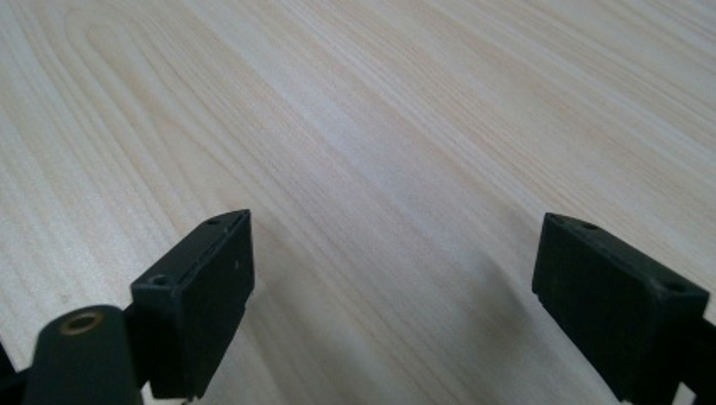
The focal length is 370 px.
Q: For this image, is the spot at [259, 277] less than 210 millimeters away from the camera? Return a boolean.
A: True
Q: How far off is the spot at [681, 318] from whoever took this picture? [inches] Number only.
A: 2.3
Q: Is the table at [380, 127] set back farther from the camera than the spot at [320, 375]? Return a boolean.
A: True
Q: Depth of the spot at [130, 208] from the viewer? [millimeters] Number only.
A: 117
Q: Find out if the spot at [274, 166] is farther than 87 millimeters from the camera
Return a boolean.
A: True
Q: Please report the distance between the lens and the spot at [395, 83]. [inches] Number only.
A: 5.6
